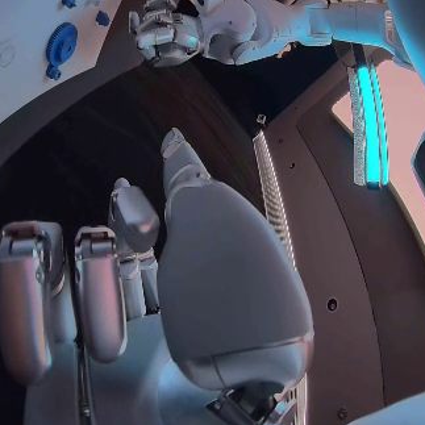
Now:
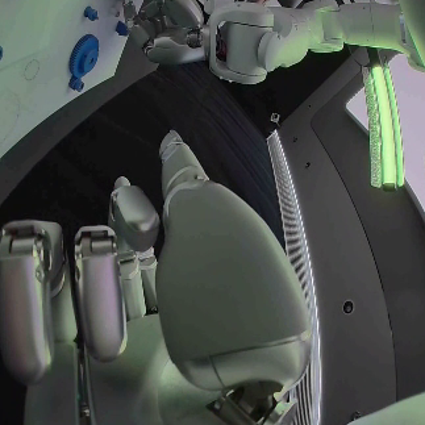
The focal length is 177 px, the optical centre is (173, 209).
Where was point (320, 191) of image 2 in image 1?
[304, 191]
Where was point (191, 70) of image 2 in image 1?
[178, 68]
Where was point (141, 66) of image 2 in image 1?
[126, 59]
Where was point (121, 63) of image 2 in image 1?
[102, 54]
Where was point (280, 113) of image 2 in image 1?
[267, 115]
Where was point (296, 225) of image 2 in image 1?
[280, 223]
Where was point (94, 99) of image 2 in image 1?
[73, 90]
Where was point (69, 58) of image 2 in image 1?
[46, 46]
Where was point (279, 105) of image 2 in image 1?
[266, 106]
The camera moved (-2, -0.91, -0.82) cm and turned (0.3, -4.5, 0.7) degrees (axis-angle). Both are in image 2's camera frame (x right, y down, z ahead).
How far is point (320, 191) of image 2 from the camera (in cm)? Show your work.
In image 1: (304, 191)
Lens distortion: too large to triangulate
Depth by eye ≈ 140.8 cm
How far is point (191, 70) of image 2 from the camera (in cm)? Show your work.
In image 1: (178, 68)
Lens distortion: too large to triangulate
Depth by eye ≈ 175.2 cm
